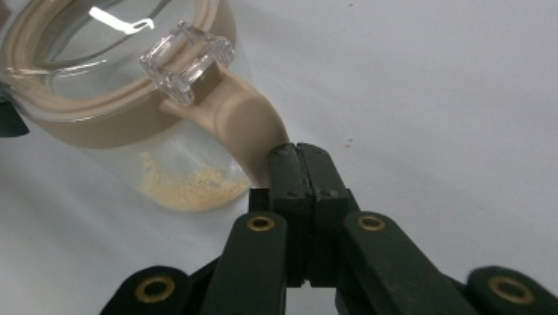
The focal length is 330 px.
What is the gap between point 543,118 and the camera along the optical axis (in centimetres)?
16.3

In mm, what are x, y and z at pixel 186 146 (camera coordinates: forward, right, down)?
(191, -54, -6)

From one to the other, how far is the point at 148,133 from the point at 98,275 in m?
0.109

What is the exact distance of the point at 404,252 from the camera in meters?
0.063

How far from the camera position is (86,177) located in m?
0.195

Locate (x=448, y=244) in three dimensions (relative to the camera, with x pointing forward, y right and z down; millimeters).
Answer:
(145, 74, 38)

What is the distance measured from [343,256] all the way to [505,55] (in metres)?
0.174

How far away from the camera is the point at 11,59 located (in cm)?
11.0

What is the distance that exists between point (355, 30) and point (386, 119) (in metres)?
0.069

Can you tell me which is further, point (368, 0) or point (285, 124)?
point (368, 0)

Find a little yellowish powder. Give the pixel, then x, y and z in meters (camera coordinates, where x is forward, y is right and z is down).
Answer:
(186, 186), at (0.181, -0.052, 0.016)

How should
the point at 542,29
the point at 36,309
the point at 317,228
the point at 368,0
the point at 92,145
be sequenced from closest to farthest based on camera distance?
1. the point at 317,228
2. the point at 92,145
3. the point at 36,309
4. the point at 542,29
5. the point at 368,0

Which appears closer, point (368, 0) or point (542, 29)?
point (542, 29)

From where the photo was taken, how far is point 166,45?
8.4cm

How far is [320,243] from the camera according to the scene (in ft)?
0.253

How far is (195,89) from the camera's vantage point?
0.275 ft

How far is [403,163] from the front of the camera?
0.541 feet
